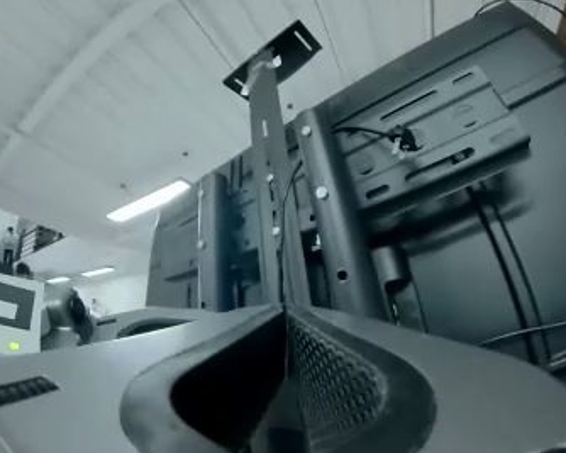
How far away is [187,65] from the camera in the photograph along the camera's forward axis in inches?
56.78

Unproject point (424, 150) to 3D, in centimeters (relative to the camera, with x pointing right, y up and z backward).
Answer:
(15.4, 7.9, -24.9)

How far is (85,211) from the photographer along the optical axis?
280.7 centimetres

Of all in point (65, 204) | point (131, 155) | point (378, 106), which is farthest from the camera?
point (65, 204)

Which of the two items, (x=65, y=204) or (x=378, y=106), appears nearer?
(x=378, y=106)

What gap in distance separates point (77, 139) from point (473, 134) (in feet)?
8.49

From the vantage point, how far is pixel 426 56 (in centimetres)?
37.4

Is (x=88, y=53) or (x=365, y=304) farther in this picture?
(x=88, y=53)

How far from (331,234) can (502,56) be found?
0.38 m

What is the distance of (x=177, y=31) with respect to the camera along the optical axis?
3.980 ft

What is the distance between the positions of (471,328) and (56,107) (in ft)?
8.05

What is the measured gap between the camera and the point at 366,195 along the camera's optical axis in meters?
0.28

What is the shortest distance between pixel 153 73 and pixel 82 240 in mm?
3338

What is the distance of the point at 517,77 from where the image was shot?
9.50 inches

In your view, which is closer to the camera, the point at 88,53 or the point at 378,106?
the point at 378,106

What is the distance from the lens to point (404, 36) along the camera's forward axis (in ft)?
4.59

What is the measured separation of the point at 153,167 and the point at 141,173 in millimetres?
184

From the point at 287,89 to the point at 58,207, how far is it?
10.027 feet

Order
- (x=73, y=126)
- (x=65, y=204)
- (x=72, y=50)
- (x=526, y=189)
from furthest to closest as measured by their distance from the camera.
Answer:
(x=65, y=204) → (x=73, y=126) → (x=72, y=50) → (x=526, y=189)

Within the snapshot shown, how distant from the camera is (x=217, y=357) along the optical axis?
7.1cm

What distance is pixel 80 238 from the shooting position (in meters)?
3.48

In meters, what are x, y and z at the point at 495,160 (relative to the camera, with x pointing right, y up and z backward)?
(0.216, 0.060, -0.210)

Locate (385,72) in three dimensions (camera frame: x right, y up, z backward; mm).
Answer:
(208, 305, -437)
